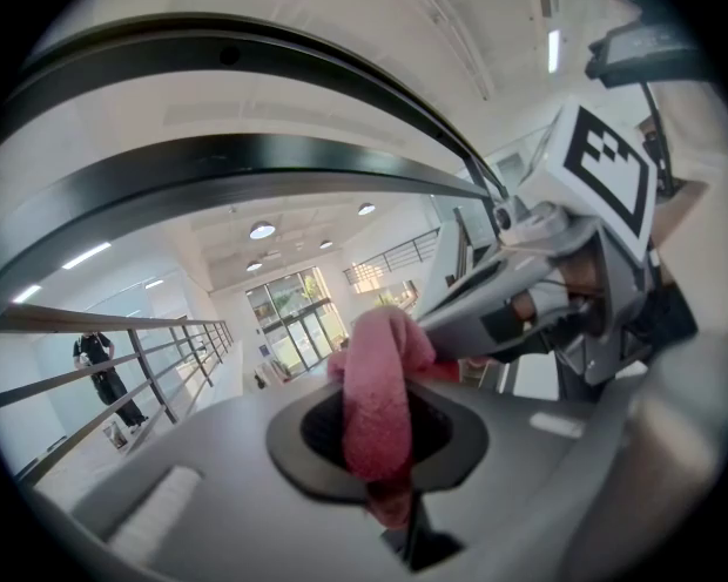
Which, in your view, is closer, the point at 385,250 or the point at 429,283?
the point at 429,283

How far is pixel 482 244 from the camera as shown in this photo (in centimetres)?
438.2

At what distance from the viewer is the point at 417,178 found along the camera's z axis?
17.2 cm

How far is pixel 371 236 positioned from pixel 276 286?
4.264 m

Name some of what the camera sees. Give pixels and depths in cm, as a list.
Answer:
- cloth [378, 392]: 7.6 cm

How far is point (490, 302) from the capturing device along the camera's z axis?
79 millimetres

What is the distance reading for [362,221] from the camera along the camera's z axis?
634.2cm

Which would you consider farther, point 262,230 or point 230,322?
point 230,322

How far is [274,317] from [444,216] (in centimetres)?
706.7

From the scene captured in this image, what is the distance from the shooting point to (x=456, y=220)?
4.174 meters

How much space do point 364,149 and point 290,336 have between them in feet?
24.826

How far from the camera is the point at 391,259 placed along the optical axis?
613.4 centimetres

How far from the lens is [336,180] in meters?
0.117

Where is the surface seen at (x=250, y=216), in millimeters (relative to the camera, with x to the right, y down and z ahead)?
(-2919, -1884, 3880)

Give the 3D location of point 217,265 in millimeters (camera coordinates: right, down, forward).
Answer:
(-5268, -853, 5306)

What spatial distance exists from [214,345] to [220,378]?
3.123 ft

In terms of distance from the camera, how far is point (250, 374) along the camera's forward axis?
548.5 cm

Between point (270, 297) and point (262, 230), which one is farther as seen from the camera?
point (270, 297)
